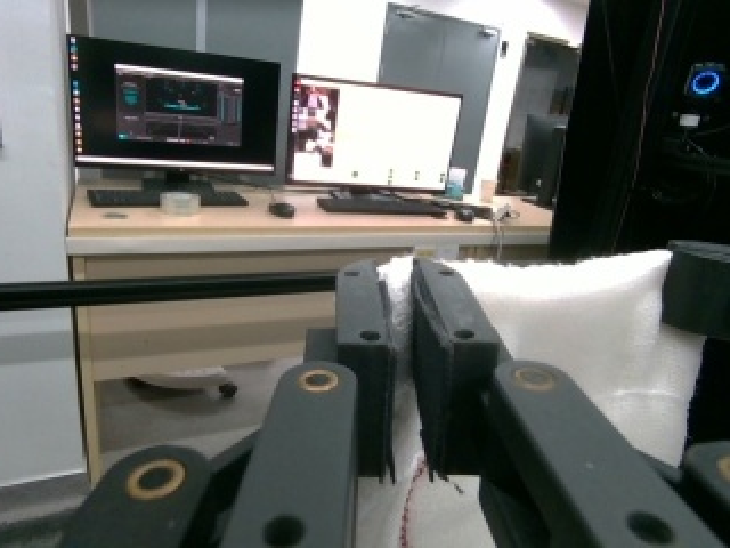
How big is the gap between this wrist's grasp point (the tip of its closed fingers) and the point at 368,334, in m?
0.030

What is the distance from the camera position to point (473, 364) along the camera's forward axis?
0.252ft

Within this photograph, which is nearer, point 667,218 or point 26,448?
point 26,448

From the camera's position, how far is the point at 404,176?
1805 millimetres

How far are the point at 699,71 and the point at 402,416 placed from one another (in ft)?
5.072

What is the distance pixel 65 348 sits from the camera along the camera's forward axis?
115.1cm

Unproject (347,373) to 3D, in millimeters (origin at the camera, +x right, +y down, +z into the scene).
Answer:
(-3, 15, 73)

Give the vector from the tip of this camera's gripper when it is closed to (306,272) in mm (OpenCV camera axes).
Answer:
(-128, -10, 930)

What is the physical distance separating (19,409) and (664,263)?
54.83 inches

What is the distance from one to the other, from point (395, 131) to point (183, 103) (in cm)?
70.4

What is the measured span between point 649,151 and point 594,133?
0.147 metres

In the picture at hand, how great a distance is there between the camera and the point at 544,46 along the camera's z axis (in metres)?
5.206

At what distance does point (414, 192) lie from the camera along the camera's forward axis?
1848mm

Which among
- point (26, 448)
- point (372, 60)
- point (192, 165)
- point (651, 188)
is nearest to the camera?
point (26, 448)

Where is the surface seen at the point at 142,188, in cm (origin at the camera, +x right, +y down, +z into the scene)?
(-68.1, -26.2, 148.2)

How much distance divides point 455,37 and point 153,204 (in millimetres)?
4119

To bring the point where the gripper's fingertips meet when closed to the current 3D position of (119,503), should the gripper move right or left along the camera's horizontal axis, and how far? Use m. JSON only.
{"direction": "left", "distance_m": 0.031}

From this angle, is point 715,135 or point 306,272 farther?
point 715,135

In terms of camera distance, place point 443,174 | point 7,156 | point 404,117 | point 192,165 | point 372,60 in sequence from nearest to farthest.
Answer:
point 7,156
point 192,165
point 404,117
point 443,174
point 372,60

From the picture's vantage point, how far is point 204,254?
4.021ft

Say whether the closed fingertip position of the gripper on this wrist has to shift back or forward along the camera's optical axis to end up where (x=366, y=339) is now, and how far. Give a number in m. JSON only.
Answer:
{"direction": "back", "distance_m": 0.030}

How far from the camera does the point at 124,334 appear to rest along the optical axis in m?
1.242

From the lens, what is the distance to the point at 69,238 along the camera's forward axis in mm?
1069

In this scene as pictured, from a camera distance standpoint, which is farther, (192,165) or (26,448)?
(192,165)

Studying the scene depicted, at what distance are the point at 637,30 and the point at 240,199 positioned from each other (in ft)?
3.756

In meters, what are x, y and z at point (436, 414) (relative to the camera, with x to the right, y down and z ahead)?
(0.012, 0.023, 0.081)

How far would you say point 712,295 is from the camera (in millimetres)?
147
